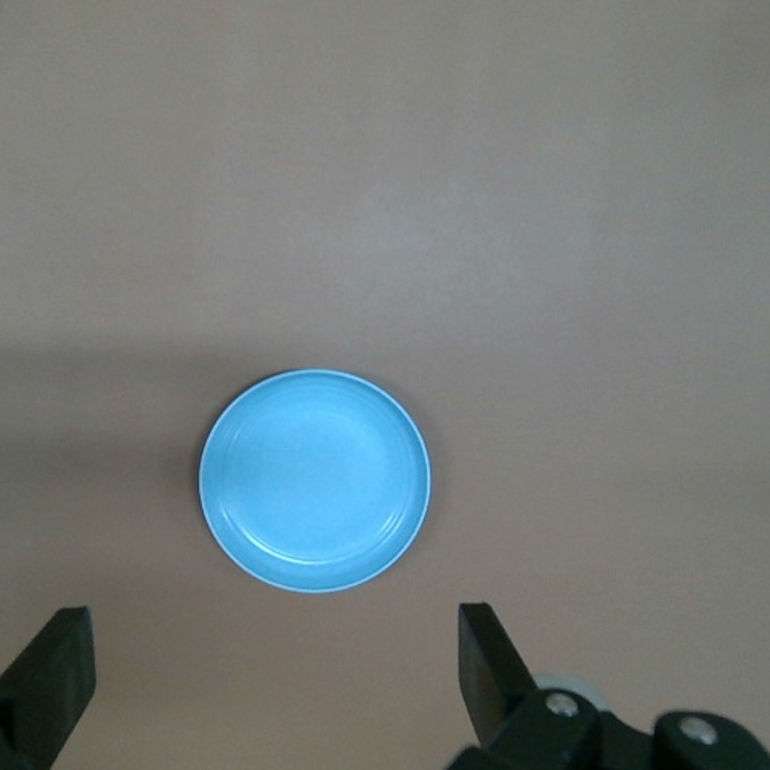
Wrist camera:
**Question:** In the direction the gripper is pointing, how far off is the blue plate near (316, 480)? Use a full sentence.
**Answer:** Measured along the approach axis, the fingertips are short of the blue plate near (316, 480) by 0.377 m.

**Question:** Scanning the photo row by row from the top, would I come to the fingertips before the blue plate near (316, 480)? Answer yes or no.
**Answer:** No.

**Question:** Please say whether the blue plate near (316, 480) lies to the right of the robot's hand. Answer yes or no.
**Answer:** yes

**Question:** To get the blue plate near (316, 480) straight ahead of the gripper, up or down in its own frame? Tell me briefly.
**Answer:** You'd move down.

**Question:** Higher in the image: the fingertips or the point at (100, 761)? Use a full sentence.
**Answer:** In the image, the fingertips appear higher than the point at (100, 761).

